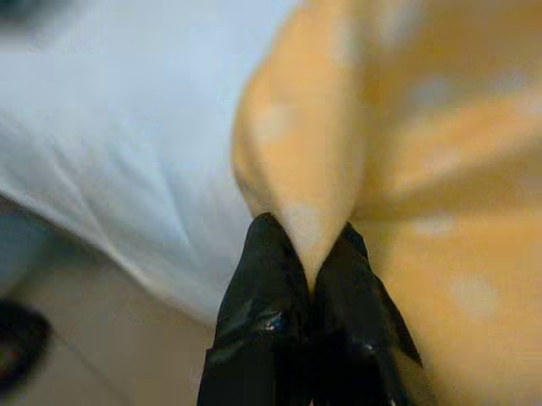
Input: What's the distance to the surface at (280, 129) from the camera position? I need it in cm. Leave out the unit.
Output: 8.1
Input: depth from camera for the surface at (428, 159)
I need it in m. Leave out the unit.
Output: 0.091
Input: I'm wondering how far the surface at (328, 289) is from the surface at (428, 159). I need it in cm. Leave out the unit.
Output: 5.0
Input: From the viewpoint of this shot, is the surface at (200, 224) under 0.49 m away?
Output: Yes
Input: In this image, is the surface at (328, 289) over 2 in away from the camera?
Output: Yes
